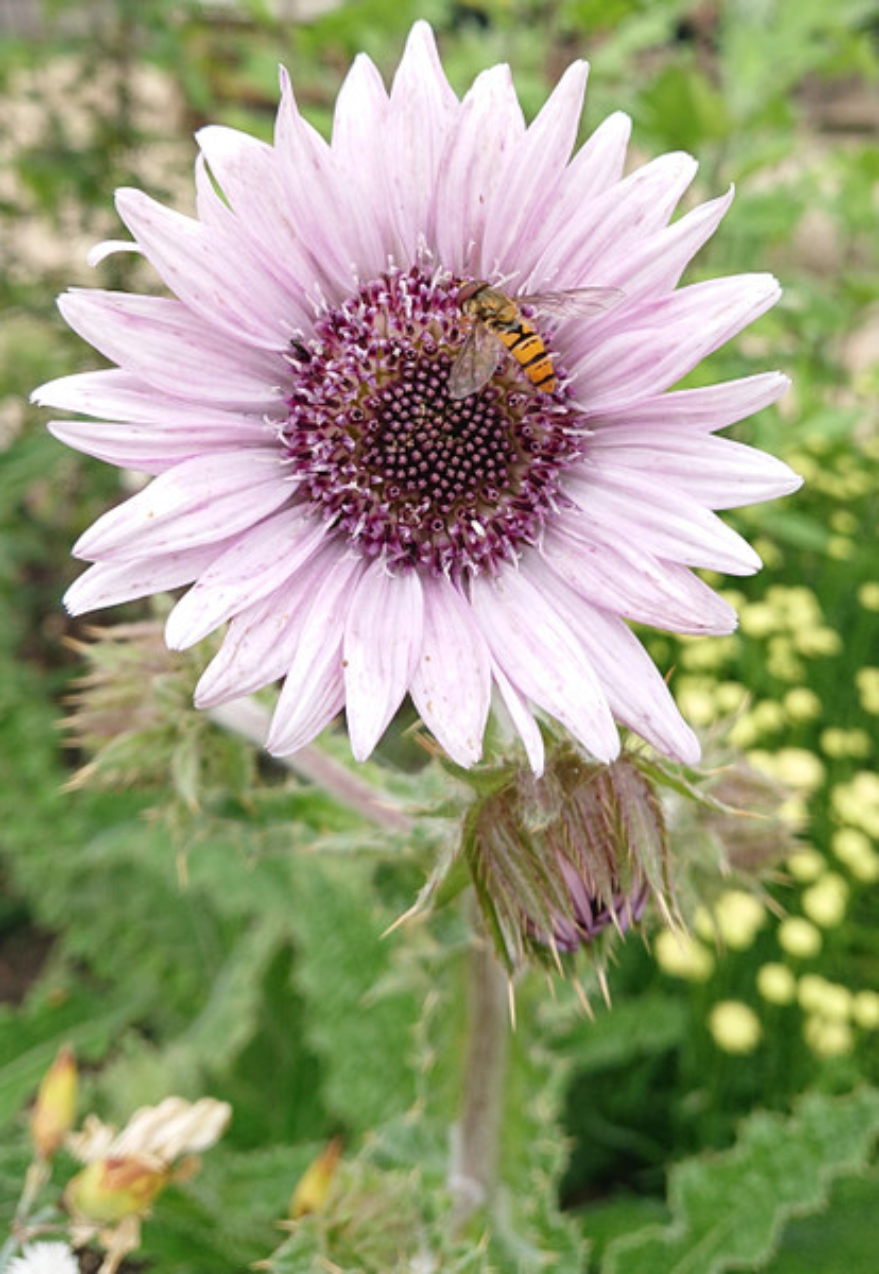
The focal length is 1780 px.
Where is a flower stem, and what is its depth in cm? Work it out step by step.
Pixel: (480, 1086)
Opposite edges: (459, 1226), (485, 937)
Apparent span = √((485 − 459)² + (1226 − 937)²) = 290 px
Real span ≈ 3.1 cm
Distance from the camera = focal length × real span / apparent span = 1780 × 3.1 / 290 = 19.0 cm
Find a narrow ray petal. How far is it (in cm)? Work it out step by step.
Pixel: (417, 134)
Opposite edges: (406, 253), (425, 22)
Apparent span = √((425 − 406)² + (253 − 22)²) = 232 px
Real span ≈ 1.9 cm
Distance from the camera = focal length × real span / apparent span = 1780 × 1.9 / 232 = 14.6 cm
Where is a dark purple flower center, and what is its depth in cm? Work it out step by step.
Pixel: (421, 432)
Opposite edges: (319, 317), (523, 544)
Apparent span = √((523 − 319)² + (544 − 317)²) = 305 px
Real span ≈ 2.9 cm
Distance from the camera = focal length × real span / apparent span = 1780 × 2.9 / 305 = 16.9 cm
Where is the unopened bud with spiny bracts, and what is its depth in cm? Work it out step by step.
Pixel: (567, 854)
Opposite edges: (487, 924), (650, 782)
Apparent span = √((650 − 487)² + (924 − 782)²) = 216 px
Real span ≈ 1.8 cm
Distance from the camera = focal length × real span / apparent span = 1780 × 1.8 / 216 = 14.8 cm
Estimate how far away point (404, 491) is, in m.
0.17
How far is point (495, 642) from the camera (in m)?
0.15
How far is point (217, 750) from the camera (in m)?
0.18
